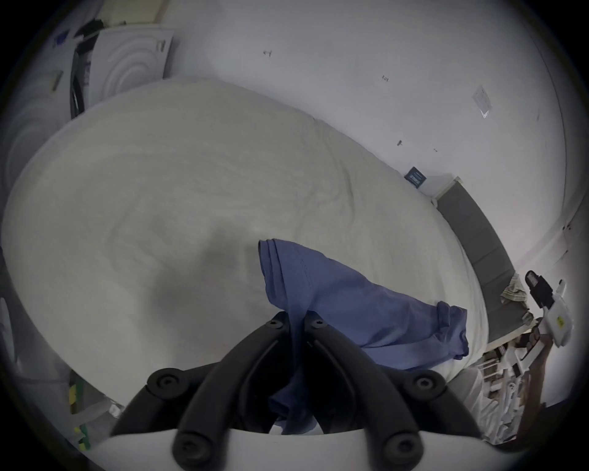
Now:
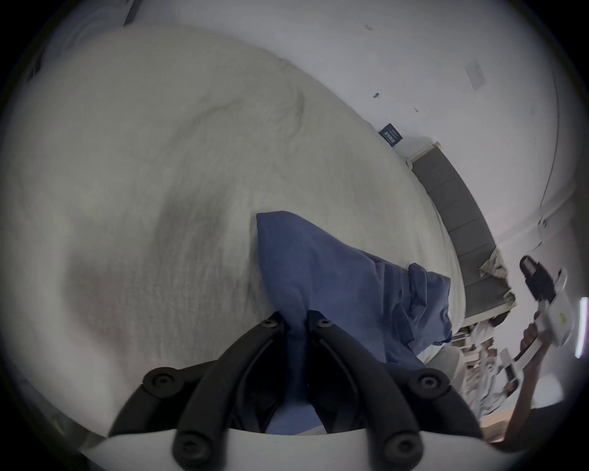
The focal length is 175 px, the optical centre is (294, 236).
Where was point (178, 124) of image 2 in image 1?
[293, 230]
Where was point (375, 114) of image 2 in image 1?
[400, 161]
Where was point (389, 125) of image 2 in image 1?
[413, 168]
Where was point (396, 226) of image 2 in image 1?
[421, 274]
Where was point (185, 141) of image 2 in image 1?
[302, 244]
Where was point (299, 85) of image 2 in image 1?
[341, 157]
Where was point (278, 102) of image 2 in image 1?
[337, 191]
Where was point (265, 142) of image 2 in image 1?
[340, 236]
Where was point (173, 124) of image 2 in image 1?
[290, 230]
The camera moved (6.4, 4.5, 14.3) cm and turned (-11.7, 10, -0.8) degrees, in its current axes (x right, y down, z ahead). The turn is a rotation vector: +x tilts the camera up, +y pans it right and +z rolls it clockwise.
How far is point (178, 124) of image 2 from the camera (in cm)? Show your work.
In image 1: (293, 230)
Lens distortion: too large to triangulate
Depth ≈ 12.3 cm
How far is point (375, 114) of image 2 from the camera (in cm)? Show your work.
In image 1: (400, 161)
Lens distortion: too large to triangulate
Depth ≈ 86.9 cm
